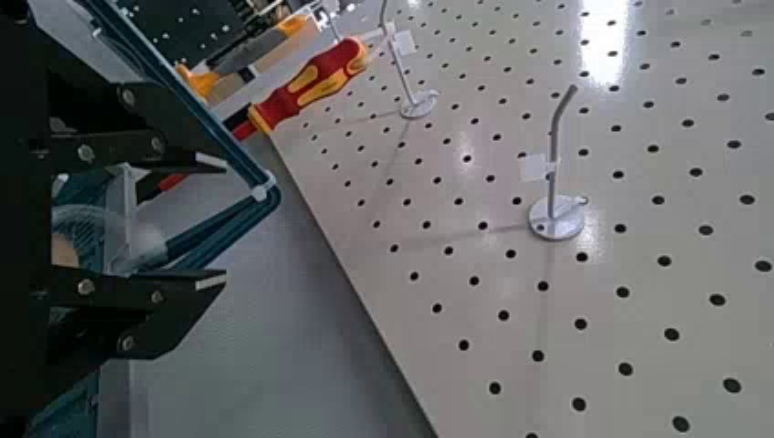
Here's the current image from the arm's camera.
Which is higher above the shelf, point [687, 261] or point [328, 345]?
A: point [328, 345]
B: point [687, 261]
B
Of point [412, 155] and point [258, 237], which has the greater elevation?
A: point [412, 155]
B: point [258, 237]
A
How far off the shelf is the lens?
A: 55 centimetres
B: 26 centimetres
B
